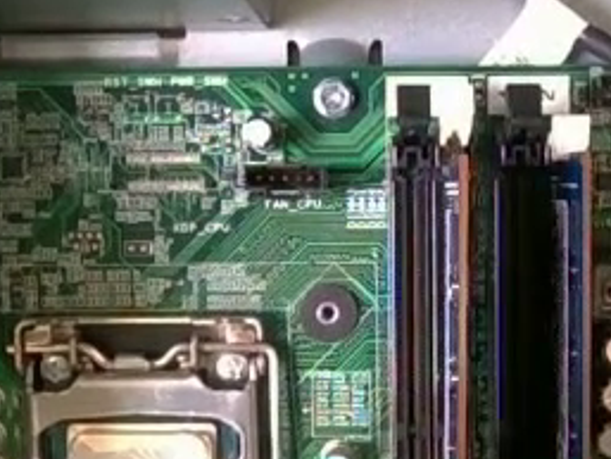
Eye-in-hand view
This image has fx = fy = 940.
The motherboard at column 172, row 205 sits 19.4 cm from the camera.
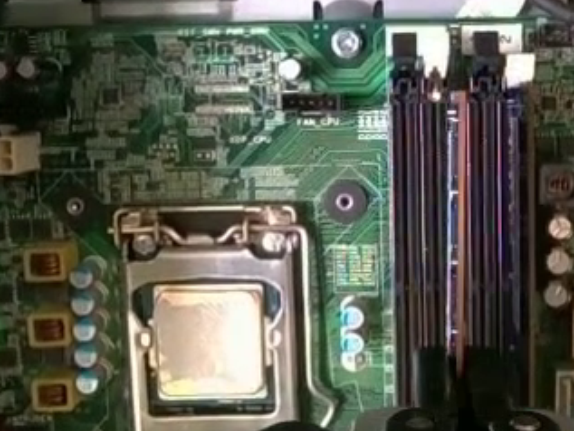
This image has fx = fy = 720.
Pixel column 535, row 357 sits 19.2 cm from the camera.
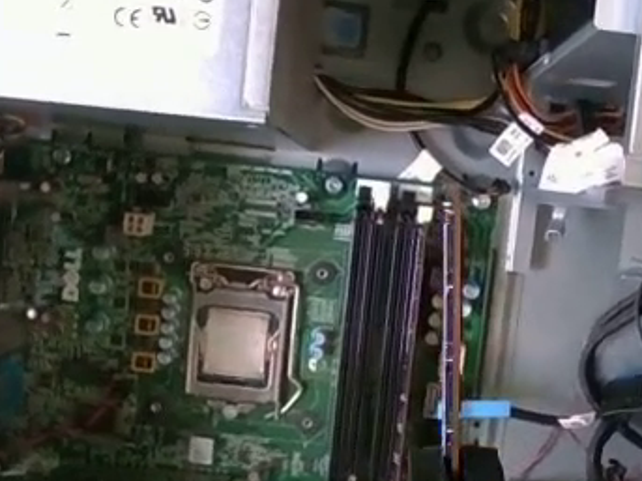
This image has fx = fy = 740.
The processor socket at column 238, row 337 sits 36.5 cm from the camera.
